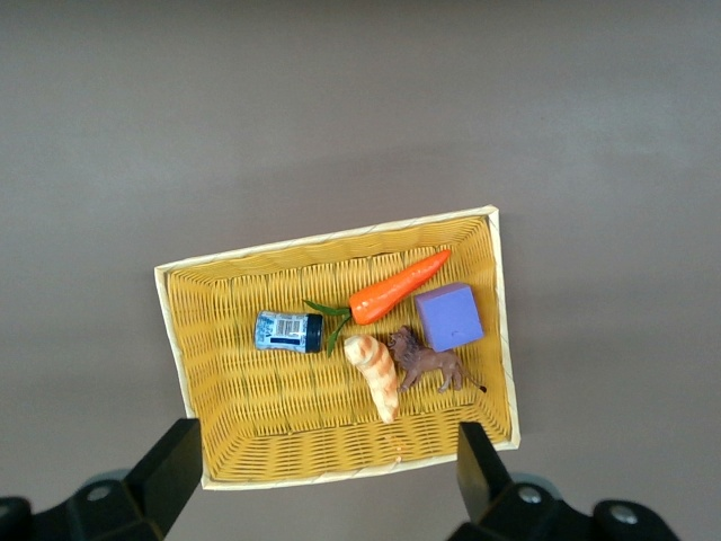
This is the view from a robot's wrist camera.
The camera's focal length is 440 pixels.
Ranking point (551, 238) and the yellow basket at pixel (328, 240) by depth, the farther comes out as point (551, 238).
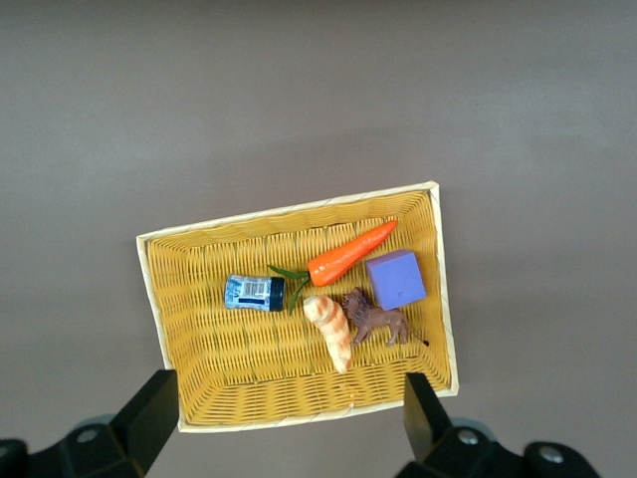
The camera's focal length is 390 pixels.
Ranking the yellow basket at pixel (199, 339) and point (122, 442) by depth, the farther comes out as the yellow basket at pixel (199, 339).
